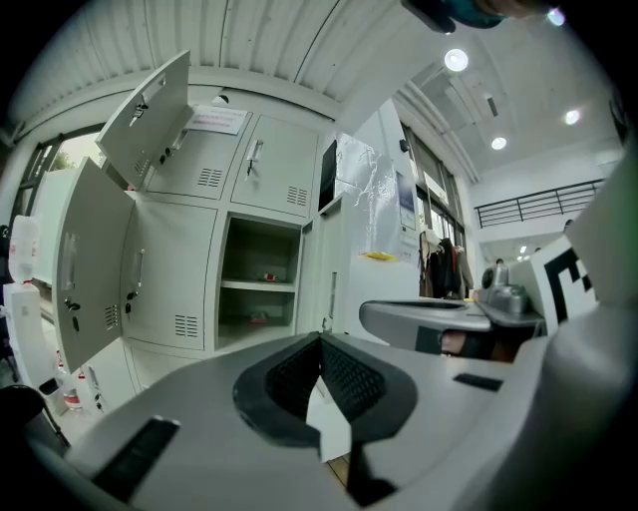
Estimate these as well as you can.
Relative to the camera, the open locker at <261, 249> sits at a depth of 0.80m.
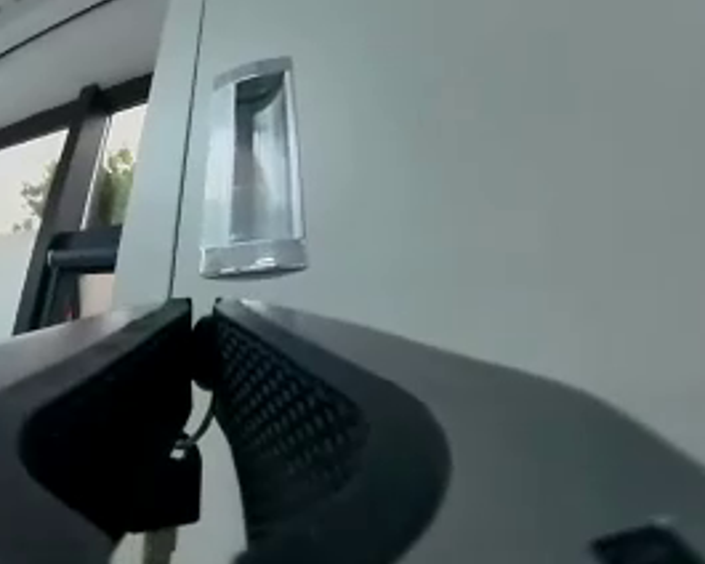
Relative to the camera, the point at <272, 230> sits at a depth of 0.16m.
